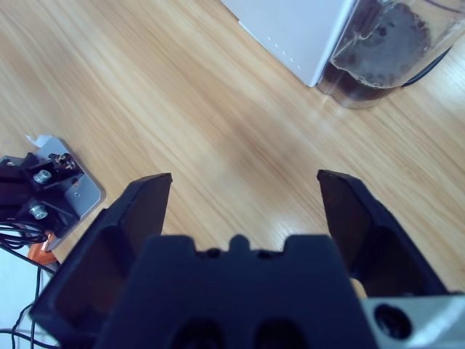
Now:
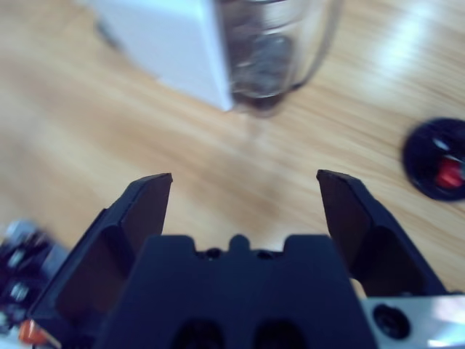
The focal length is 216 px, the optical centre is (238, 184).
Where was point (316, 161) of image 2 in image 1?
[389, 178]
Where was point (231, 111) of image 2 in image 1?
[314, 88]
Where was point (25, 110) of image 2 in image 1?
[79, 13]
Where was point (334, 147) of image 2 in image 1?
[415, 169]
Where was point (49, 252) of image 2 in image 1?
[76, 180]
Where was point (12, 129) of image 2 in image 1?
[61, 31]
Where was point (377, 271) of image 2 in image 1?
on the gripper
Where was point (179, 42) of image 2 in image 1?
out of view
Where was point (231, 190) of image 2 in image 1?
[284, 177]
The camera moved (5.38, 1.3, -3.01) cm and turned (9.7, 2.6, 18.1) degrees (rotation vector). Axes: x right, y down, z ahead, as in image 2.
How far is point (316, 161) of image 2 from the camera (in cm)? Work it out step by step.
Same point in image 1: (389, 178)
Lens distortion: small
Without the rotation = (389, 178) rotated by (-9.7, -2.6, -18.1) degrees = (371, 170)
Disparity in x = 371 − 316 = 55 px
Pixels from centre = 371 − 238 = 133 px
Depth = (focal length × move right − pixels from centre × move ahead) ÷ disparity = (216 × 5.38 − 133 × (-3.01)) ÷ 55 = (1162.08 − (-400.33)) ÷ 55 = 1562.41 ÷ 55 = 28.4 cm
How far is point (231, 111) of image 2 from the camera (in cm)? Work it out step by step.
Same point in image 1: (314, 88)
Lens distortion: small
Without the rotation = (314, 88) rotated by (-9.7, -2.6, -18.1) degrees = (273, 114)
Disparity in x = 273 − 231 = 42 px
Pixels from centre = 273 − 238 = 35 px
Depth = (focal length × move right − pixels from centre × move ahead) ÷ disparity = (216 × 5.38 − 35 × (-3.01)) ÷ 42 = (1162.08 − (-105.35)) ÷ 42 = 1267.43 ÷ 42 = 30.2 cm
